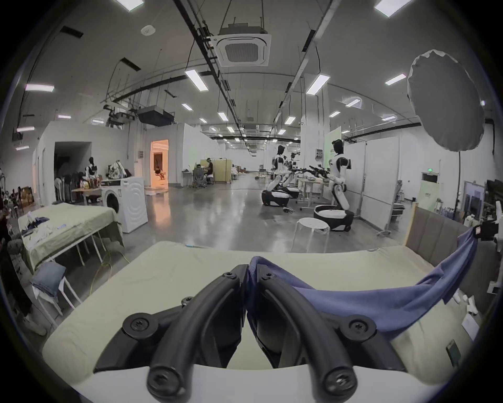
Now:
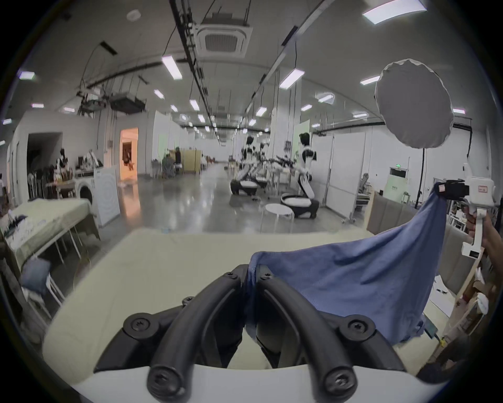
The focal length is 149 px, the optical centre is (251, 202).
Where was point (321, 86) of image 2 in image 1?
[347, 91]
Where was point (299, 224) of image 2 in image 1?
[334, 238]
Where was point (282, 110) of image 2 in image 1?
[311, 118]
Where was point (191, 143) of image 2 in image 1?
[222, 154]
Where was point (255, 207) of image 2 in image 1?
[287, 219]
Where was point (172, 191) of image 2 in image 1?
[202, 201]
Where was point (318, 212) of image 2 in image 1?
[353, 225]
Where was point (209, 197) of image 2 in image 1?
[240, 207]
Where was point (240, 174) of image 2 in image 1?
[271, 185]
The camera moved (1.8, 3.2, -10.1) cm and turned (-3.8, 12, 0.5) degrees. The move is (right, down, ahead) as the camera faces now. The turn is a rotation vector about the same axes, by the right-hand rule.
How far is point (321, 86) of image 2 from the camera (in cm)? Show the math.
In image 1: (347, 91)
Lens distortion: too large to triangulate
Estimated depth ≈ 534.9 cm
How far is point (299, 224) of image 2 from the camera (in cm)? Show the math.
In image 1: (334, 238)
Lens distortion: too large to triangulate
Estimated depth ≈ 242.7 cm
